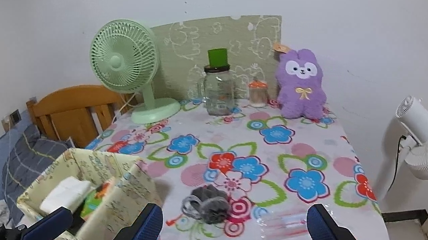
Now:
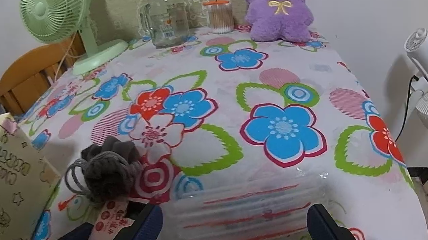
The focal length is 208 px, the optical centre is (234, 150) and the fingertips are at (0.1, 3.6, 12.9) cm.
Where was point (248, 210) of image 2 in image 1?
[293, 220]
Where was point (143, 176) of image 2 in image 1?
[232, 207]
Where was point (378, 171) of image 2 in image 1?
[358, 205]
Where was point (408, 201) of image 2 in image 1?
[375, 220]
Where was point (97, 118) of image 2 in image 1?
[181, 167]
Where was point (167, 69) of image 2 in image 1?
[226, 137]
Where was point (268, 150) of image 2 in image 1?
[299, 195]
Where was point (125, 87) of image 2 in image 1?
[196, 147]
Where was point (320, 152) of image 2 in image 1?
[326, 196]
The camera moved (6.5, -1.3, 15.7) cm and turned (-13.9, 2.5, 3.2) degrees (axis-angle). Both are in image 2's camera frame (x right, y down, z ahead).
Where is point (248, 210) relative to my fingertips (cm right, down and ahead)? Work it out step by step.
Match in image 1: (293, 220)
Lens distortion: too large to triangulate
Depth by eye ≈ 14.1 cm
Right of the camera = (x − centre x) × depth / focal length = (248 − 234) × 14.1 / 208 = 0.9 cm
Down from the camera = (y − centre y) × depth / focal length = (210 − 150) × 14.1 / 208 = 4.1 cm
From the fingertips = (right, down, depth) − fingertips = (0.9, 4.1, 14.1) − (0.1, 3.6, 12.9) = (0.8, 0.5, 1.2) cm
Is that point where the fingertips would close? maybe
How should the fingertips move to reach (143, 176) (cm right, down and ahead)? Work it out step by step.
Match in image 1: (232, 207)
Lens distortion: too large to triangulate
Depth by eye ≈ 16.7 cm
Right of the camera ≈ -7.9 cm
Down from the camera ≈ 2.2 cm
From the fingertips = (right, down, depth) − fingertips = (-7.9, 2.2, 16.7) − (0.1, 3.6, 12.9) = (-8.0, -1.4, 3.8) cm
Is that point where the fingertips would close? no
